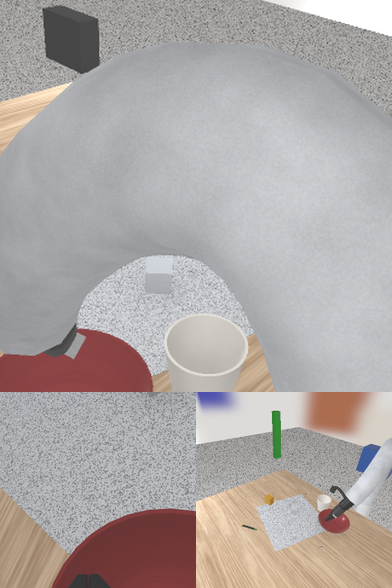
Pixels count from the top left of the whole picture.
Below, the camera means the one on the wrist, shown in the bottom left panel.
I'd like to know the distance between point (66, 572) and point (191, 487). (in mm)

As the crow flies, point (66, 572) to point (191, 487) is 125 millimeters.

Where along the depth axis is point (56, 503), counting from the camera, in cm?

The distance from the camera to point (56, 503) is 24 centimeters.

